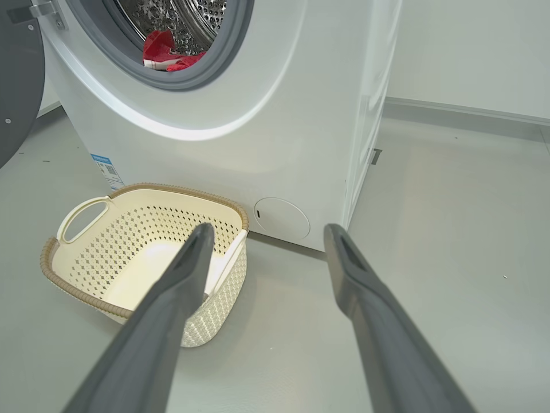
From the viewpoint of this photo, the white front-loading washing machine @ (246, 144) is 17.6 in away.
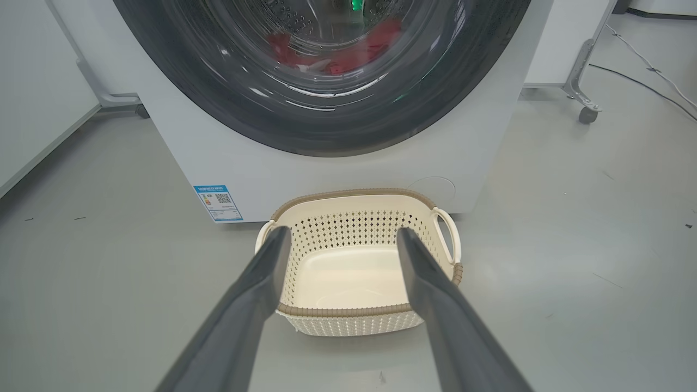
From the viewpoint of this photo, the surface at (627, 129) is 35.1 in away.
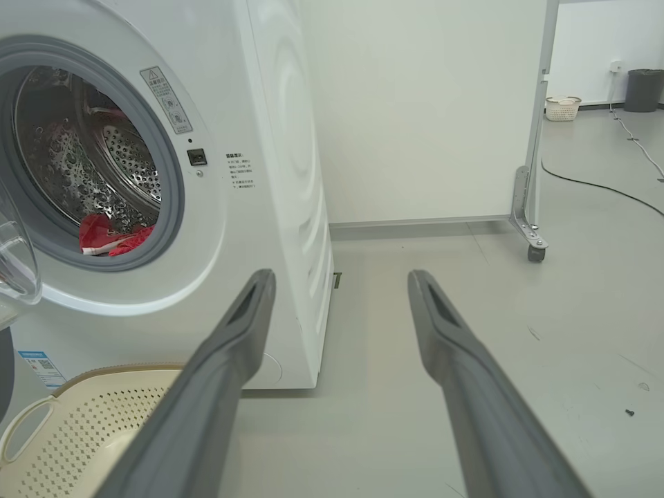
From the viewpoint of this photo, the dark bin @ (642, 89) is 88.3 in away.
